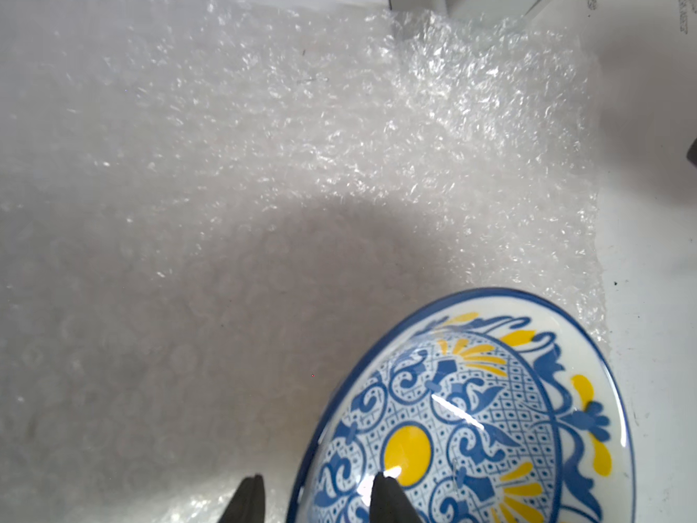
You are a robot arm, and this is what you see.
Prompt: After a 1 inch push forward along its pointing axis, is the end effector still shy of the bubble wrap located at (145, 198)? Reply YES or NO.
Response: YES.

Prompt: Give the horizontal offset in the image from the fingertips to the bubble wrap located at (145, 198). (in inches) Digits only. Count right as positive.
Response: -2.2

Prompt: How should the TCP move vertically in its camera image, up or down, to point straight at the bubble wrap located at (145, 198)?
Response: up

